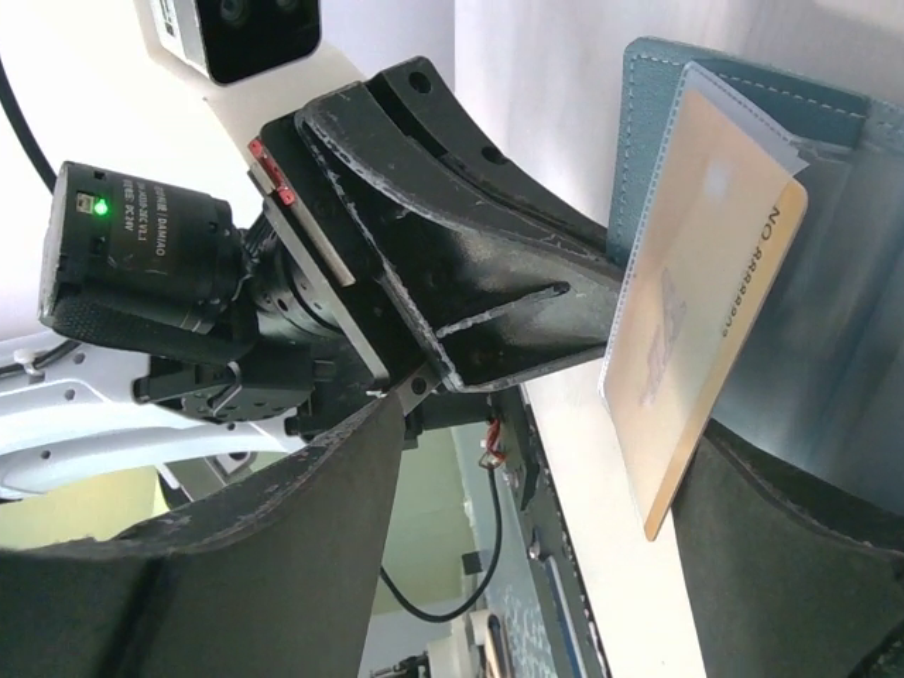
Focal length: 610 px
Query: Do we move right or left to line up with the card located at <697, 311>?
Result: Pretty sure it's right.
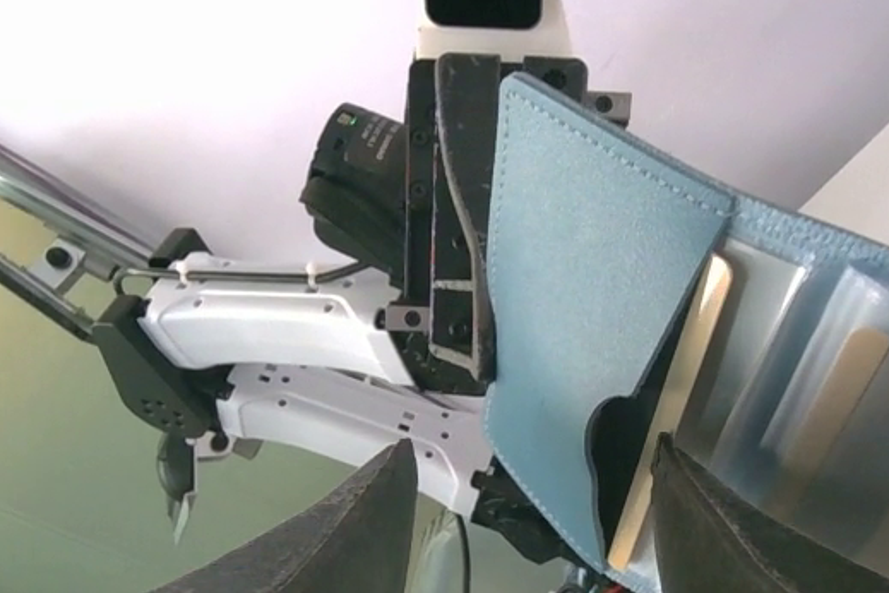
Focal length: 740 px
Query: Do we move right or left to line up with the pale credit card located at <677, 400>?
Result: Pretty sure it's right.
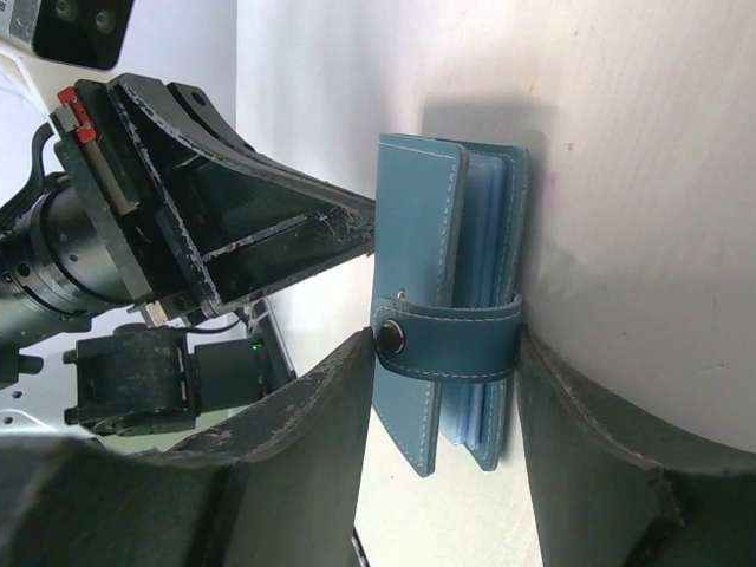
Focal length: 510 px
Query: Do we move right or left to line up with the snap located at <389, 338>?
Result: Pretty sure it's left.
